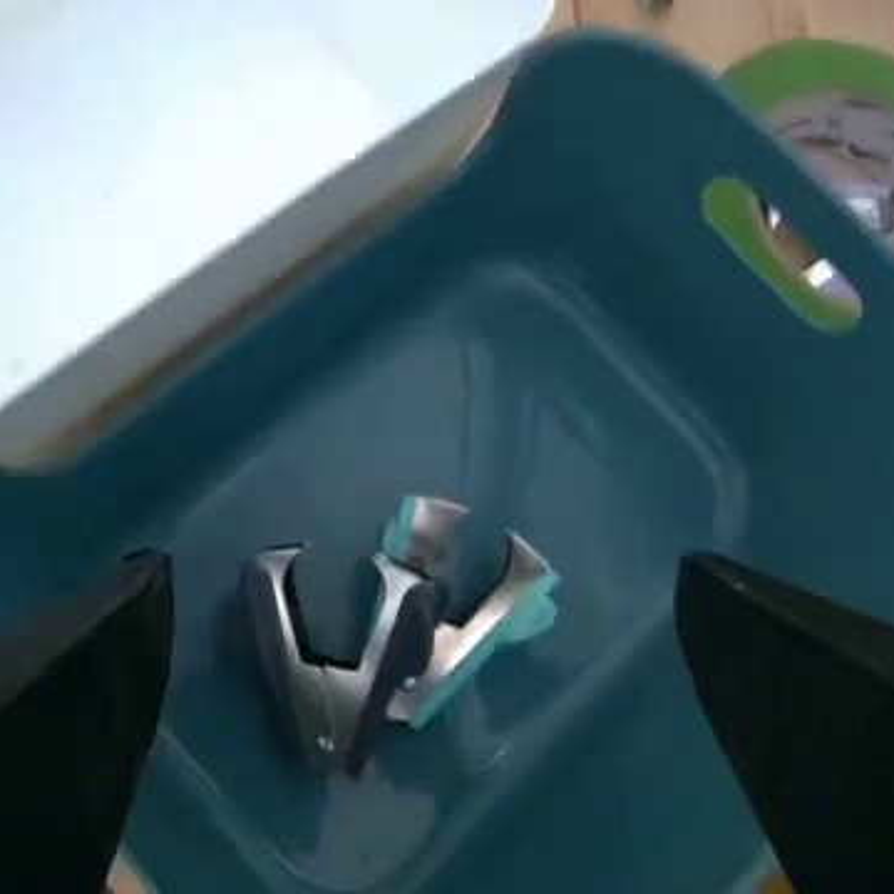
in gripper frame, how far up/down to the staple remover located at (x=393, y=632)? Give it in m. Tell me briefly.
It's 0.047 m down in the gripper's frame.
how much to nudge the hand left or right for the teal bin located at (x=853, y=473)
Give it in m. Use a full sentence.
The lateral move that lines the hand up with the teal bin located at (x=853, y=473) is 0.113 m right.
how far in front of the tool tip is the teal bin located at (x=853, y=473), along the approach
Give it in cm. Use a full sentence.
The remaining forward travel before the fingers are even with the teal bin located at (x=853, y=473) is 9.1 cm.
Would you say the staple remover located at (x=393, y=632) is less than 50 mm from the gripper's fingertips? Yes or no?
no
